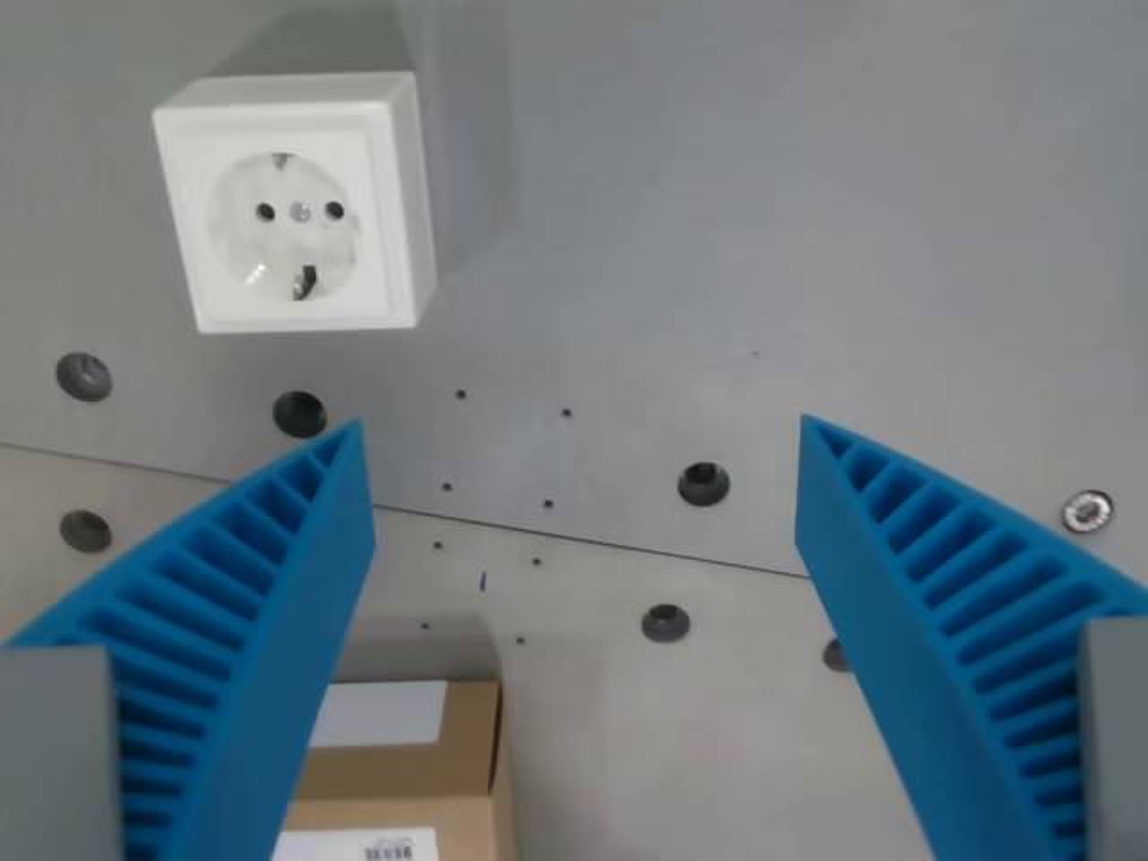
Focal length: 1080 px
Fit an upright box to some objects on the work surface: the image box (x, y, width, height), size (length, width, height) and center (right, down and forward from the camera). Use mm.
1. white power socket: [154, 72, 282, 260], [63, 62, 51], [-74, -67, 310] mm

